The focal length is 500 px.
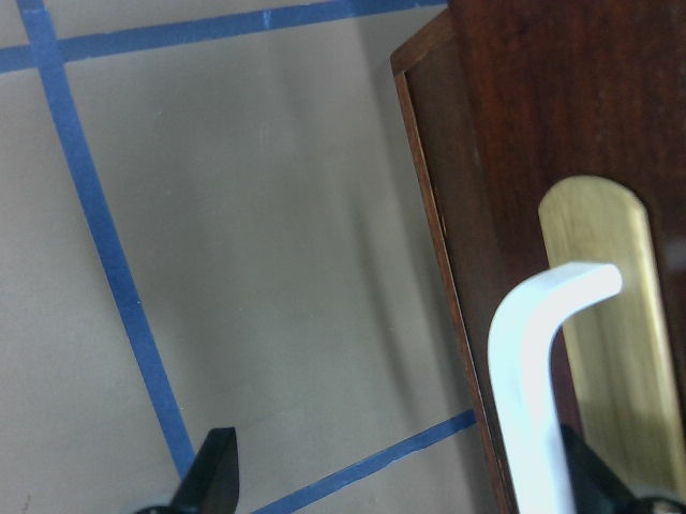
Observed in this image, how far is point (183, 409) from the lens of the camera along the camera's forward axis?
24.2cm

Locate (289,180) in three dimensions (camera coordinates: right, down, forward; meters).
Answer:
(-0.029, -0.040, 0.254)

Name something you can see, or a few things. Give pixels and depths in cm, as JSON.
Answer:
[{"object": "handle", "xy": [531, 375], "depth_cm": 12.5}, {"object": "brass plate", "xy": [611, 322], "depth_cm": 13.7}]

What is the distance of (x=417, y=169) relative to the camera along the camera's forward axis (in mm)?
273

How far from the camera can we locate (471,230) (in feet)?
0.784

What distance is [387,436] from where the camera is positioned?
0.916 feet

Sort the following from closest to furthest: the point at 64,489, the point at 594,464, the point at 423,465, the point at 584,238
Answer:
the point at 594,464 → the point at 584,238 → the point at 64,489 → the point at 423,465

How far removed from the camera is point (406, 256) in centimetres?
27.8

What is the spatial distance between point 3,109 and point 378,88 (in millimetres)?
176

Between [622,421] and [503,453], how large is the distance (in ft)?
0.496

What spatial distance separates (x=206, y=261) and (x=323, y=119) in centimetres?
9.4

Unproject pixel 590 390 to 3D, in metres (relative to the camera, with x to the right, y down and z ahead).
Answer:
(0.072, 0.039, 0.147)

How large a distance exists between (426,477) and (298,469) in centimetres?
7.8

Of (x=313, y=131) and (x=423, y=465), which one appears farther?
(x=423, y=465)

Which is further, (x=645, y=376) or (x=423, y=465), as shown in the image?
(x=423, y=465)

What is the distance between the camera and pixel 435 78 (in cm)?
23.1

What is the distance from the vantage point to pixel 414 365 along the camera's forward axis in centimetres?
28.3

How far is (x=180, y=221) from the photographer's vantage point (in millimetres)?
237
